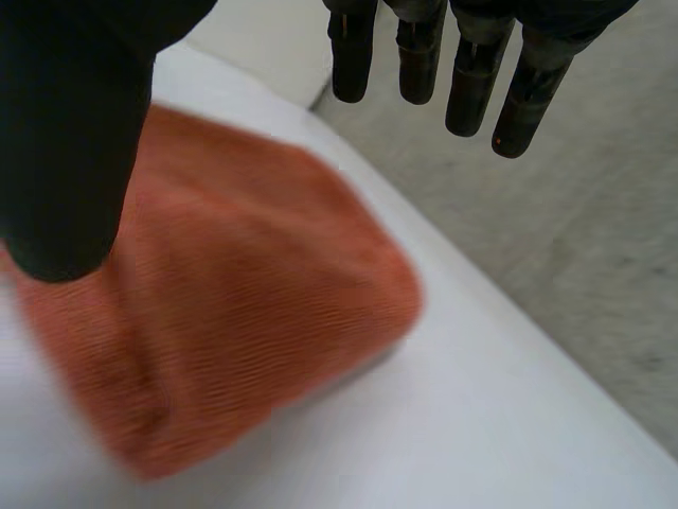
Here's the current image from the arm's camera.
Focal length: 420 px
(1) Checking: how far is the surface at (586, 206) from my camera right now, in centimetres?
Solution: 61.3
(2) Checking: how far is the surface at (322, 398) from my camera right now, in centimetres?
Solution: 21.8
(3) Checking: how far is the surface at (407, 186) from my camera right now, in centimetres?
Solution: 79.7
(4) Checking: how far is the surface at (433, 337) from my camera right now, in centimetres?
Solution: 35.7
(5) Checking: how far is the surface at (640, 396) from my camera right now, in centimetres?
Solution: 55.9
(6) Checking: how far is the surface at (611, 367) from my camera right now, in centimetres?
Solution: 58.1
